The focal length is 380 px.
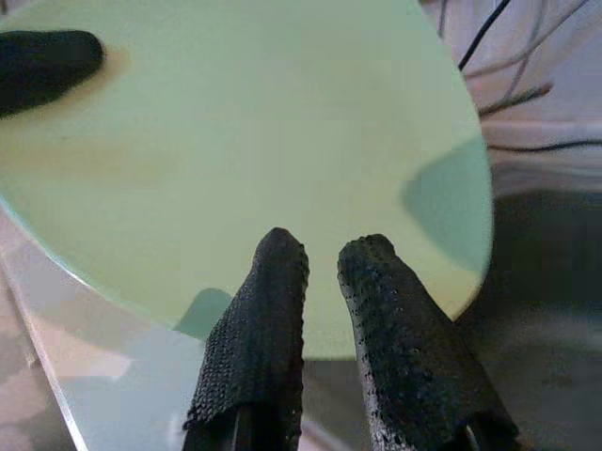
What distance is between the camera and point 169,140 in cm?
16.7

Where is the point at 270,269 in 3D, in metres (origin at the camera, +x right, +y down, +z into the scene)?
(-0.007, 0.011, 0.082)

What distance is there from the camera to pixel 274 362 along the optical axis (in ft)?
0.201

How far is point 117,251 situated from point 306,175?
0.094 metres

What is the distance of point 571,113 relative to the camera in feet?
1.391

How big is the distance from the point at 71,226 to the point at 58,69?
7.7cm

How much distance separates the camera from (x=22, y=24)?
167 millimetres

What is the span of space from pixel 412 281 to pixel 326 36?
19.6cm

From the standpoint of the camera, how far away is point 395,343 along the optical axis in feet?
0.210

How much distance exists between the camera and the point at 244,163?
0.175 m

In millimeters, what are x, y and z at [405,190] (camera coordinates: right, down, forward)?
(59, -16, 213)

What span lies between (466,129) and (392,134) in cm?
4.5

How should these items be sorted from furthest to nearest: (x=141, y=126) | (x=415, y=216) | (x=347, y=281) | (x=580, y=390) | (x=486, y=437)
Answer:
1. (x=580, y=390)
2. (x=415, y=216)
3. (x=141, y=126)
4. (x=347, y=281)
5. (x=486, y=437)

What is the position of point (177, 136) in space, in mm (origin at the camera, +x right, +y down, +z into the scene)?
(-56, -37, 169)

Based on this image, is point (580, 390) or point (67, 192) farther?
point (580, 390)

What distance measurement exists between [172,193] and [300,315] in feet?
0.326

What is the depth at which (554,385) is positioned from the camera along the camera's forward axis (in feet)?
1.133

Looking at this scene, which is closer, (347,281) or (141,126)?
(347,281)

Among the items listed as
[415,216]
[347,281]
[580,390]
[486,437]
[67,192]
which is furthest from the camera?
[580,390]

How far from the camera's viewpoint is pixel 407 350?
2.45 inches

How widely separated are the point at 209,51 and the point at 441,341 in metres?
0.185

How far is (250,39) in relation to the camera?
209mm
